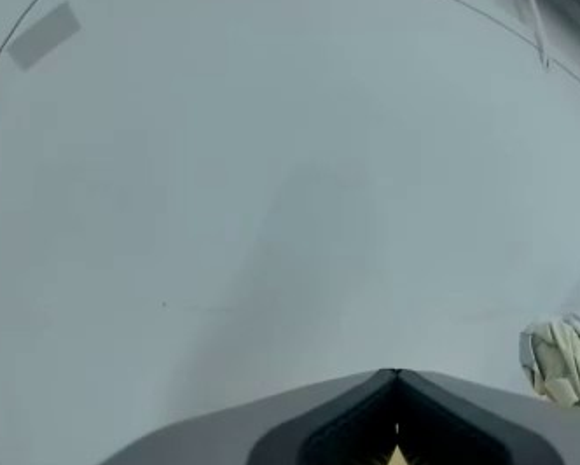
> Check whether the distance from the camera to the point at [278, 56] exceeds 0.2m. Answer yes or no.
yes
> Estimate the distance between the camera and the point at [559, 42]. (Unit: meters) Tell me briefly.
About 0.743m from the camera.
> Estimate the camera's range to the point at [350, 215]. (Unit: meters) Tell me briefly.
0.552m, roughly.
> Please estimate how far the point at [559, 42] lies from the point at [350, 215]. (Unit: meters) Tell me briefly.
Close to 1.629m.
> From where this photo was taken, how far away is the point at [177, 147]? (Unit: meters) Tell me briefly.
Estimated at 0.562m.
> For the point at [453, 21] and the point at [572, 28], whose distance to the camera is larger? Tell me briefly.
The point at [572, 28] is the farther one.
